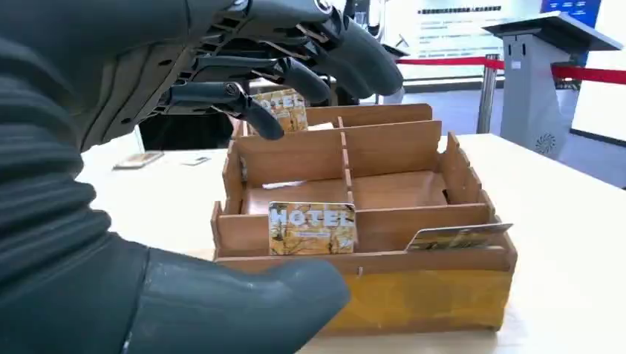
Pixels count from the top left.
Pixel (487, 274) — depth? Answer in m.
0.215 m.
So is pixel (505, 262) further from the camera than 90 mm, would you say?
Yep.
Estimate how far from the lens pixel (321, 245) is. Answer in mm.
212 mm.
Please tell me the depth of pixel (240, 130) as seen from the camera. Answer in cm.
31.9 cm.
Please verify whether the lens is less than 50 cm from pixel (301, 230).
Yep.
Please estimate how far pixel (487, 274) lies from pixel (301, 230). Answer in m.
0.128 m.
